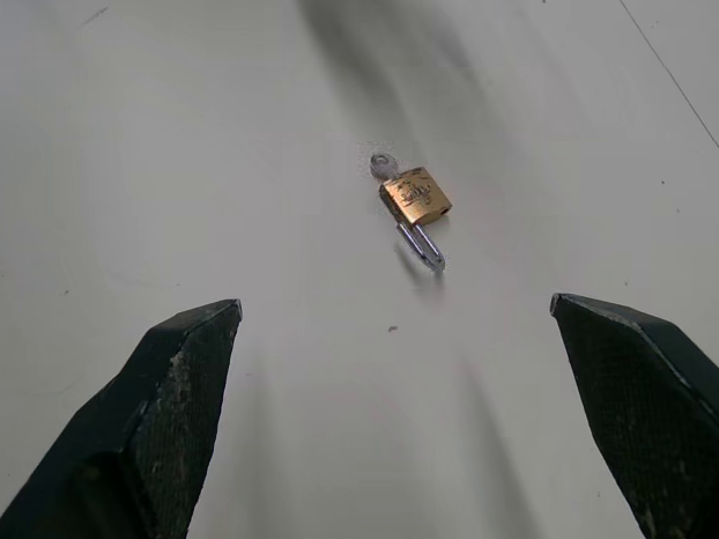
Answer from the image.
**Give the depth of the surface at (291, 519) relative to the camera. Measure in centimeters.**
About 14.0 cm from the camera.

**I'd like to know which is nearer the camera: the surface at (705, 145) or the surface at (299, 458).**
The surface at (299, 458) is closer to the camera.

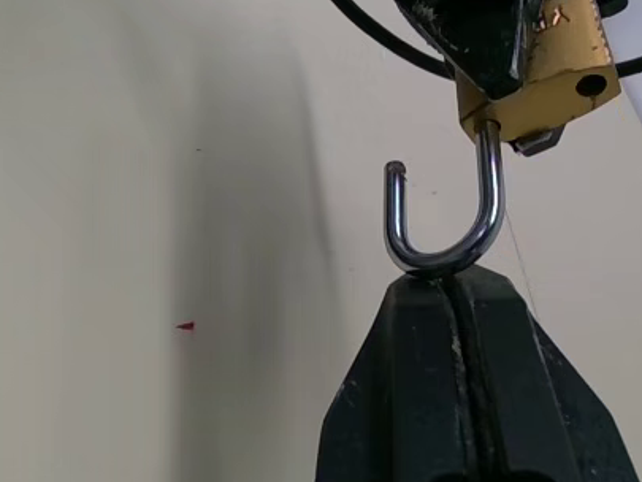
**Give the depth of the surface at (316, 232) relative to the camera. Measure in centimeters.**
About 29.5 cm from the camera.

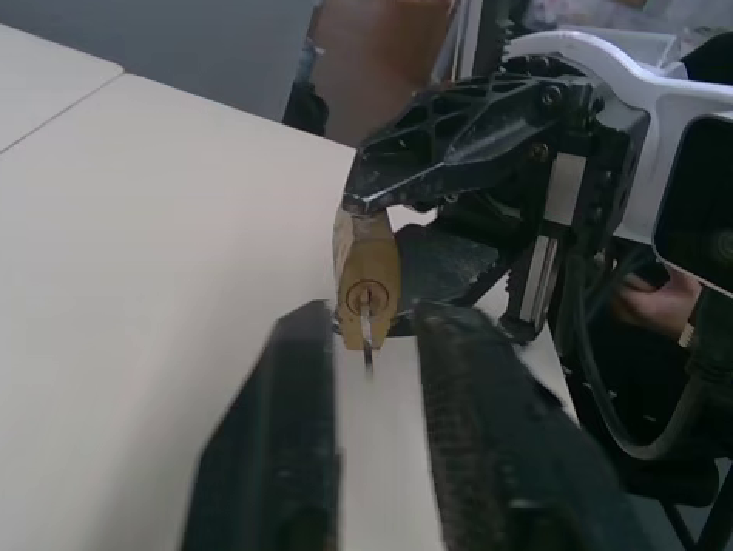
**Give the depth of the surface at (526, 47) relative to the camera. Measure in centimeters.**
About 17.5 cm from the camera.

